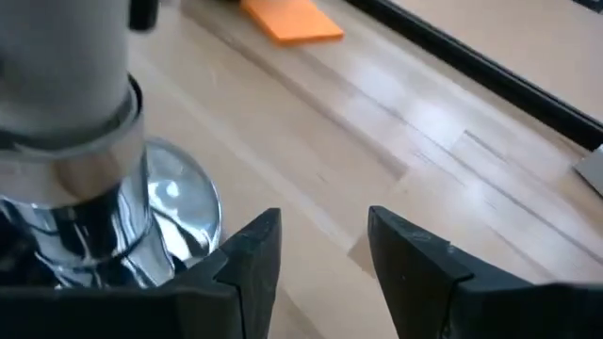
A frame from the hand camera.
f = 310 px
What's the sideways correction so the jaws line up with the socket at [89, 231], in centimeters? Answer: I'd say 7.5 centimeters to the left.
